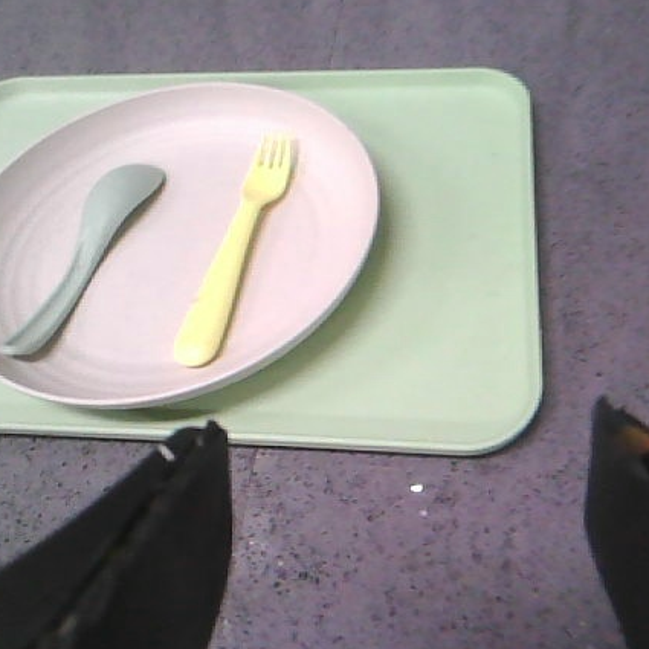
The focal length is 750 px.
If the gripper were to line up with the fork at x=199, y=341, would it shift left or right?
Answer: left
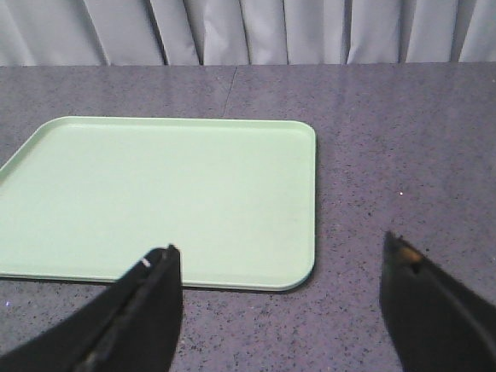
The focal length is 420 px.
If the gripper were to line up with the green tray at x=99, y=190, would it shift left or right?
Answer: left
